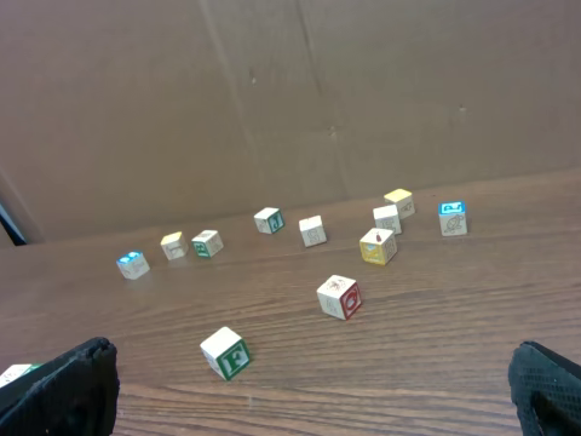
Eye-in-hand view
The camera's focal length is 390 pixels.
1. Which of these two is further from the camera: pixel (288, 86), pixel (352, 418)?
Pixel (288, 86)
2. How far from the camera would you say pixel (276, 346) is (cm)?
38.2 cm
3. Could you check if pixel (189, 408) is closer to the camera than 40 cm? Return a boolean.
True
